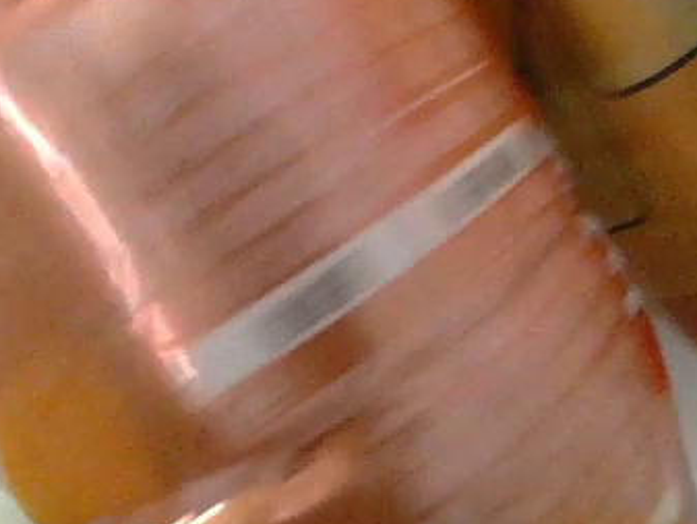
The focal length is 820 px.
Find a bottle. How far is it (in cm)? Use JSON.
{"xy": [377, 377], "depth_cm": 5.1}
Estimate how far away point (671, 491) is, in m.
0.063
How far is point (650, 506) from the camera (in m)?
0.061
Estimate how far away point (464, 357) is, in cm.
5.3
